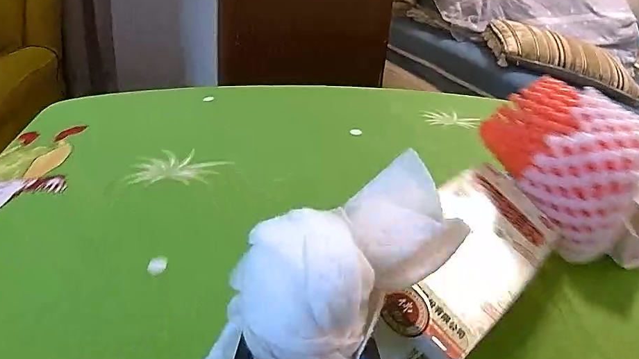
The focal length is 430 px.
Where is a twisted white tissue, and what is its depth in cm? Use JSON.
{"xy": [315, 273], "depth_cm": 9.7}
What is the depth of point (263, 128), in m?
0.35
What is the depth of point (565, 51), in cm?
108.0
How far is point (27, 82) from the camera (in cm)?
76.3
